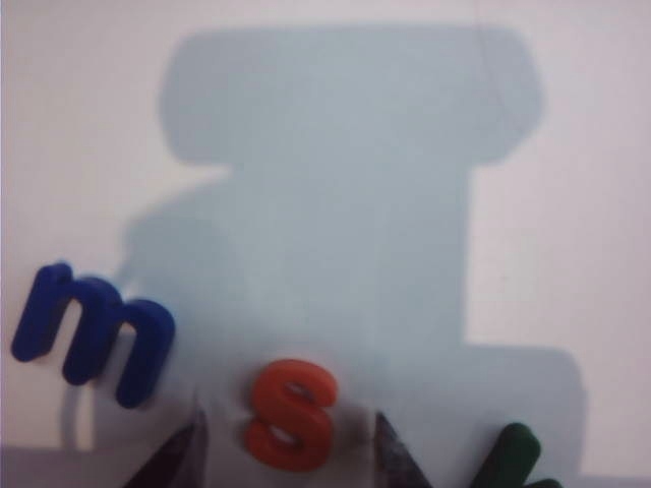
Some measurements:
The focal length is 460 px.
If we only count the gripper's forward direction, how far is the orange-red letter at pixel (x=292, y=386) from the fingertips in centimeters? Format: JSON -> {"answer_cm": 1.0}
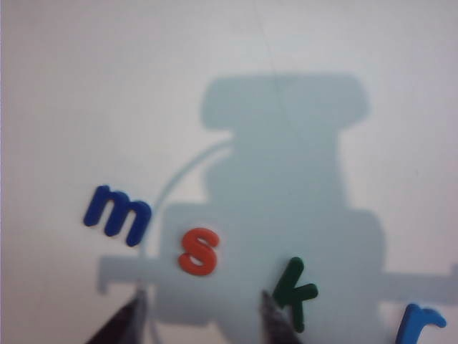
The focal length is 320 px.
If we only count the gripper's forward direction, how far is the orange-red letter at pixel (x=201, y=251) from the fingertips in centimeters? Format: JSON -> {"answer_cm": 6.0}
